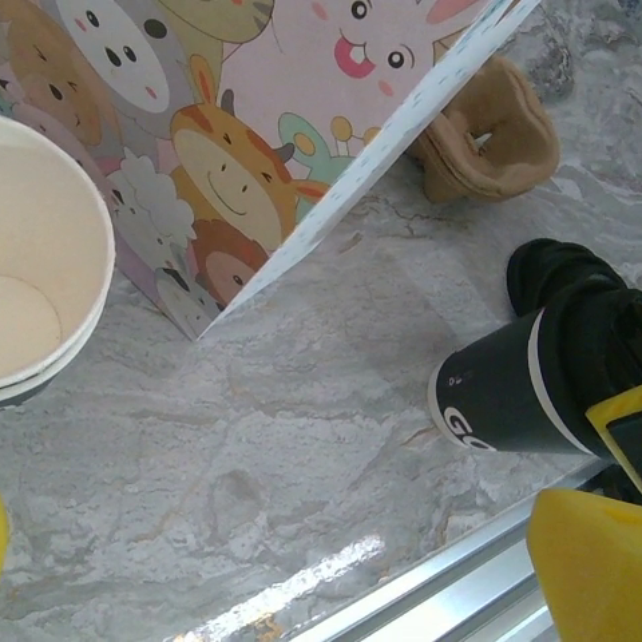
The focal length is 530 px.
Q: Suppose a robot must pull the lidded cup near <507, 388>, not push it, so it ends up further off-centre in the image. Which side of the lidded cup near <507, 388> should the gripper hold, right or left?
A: right
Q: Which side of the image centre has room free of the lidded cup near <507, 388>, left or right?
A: left
